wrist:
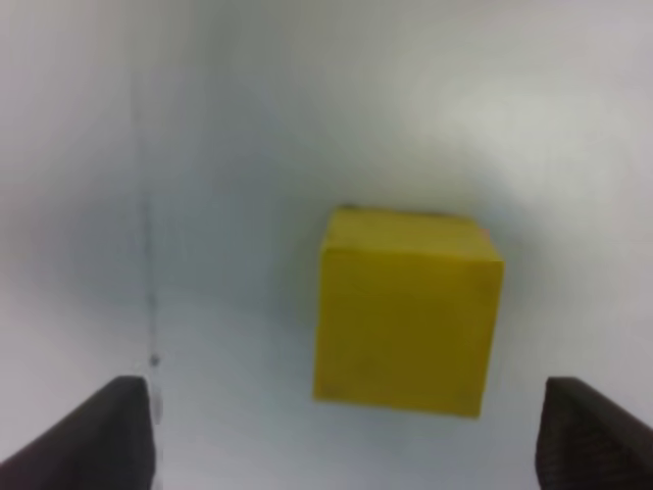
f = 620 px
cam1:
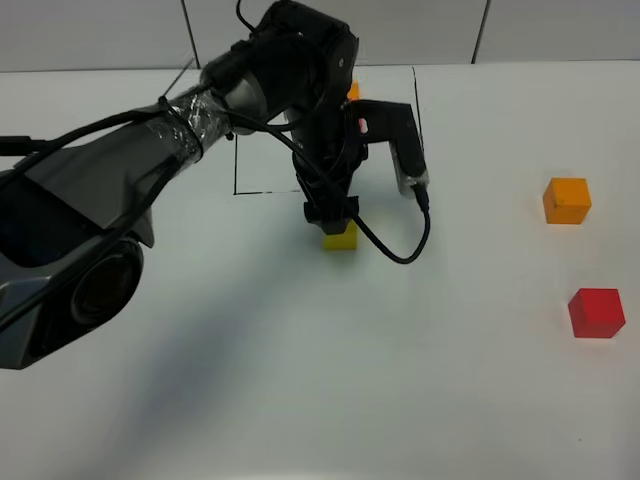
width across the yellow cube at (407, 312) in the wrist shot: 4.3cm
